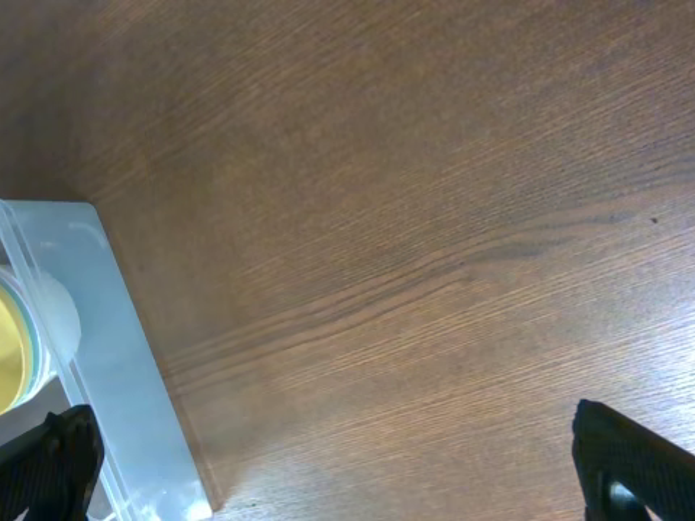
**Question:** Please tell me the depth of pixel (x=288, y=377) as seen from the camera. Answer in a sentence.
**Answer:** Pixel (x=288, y=377) sits about 360 mm away.

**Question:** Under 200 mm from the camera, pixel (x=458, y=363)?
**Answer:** no

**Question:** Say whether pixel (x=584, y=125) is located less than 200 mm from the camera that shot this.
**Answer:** no

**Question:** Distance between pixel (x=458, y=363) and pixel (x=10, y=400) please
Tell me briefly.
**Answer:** Somewhere around 332 mm.

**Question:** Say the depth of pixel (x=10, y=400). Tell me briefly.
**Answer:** 340 mm or so.

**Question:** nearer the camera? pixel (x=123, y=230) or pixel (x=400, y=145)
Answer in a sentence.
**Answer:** Pretty sure it's pixel (x=400, y=145).

